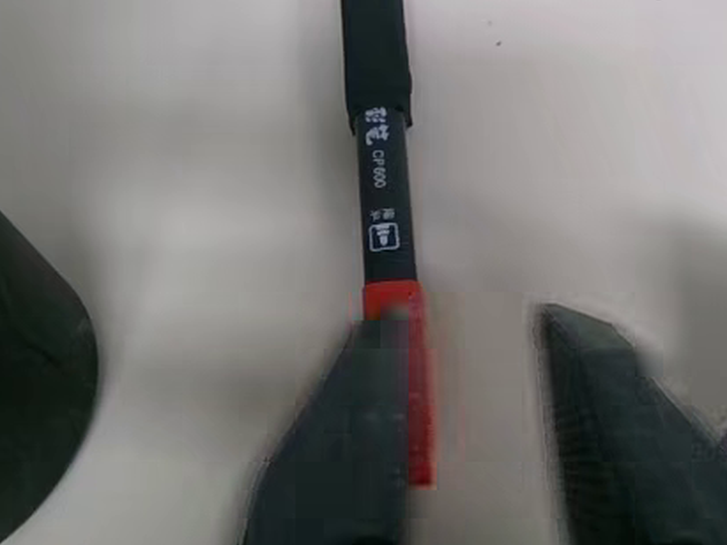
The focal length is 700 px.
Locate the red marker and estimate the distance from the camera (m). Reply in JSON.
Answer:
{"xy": [381, 167], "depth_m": 0.124}

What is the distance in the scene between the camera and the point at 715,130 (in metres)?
0.127

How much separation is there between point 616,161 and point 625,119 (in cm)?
1.1

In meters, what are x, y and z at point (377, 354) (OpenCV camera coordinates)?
(0.002, 0.009, 0.080)

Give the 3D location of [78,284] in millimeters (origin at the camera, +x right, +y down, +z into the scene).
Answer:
(-52, 2, 131)

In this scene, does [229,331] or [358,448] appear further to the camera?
[229,331]

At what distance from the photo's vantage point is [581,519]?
7.5cm

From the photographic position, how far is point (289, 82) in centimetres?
14.7

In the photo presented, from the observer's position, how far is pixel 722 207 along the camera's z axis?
0.119 m

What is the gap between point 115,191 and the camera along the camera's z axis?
13.9cm

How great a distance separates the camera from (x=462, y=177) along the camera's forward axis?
0.428 ft

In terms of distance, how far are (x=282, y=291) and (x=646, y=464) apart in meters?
0.075

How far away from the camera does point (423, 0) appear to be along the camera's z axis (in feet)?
0.504

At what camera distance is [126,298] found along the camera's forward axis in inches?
5.06

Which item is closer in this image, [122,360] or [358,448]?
[358,448]

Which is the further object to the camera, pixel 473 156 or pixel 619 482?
pixel 473 156

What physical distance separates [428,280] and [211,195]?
4.6cm

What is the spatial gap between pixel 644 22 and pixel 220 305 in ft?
0.342
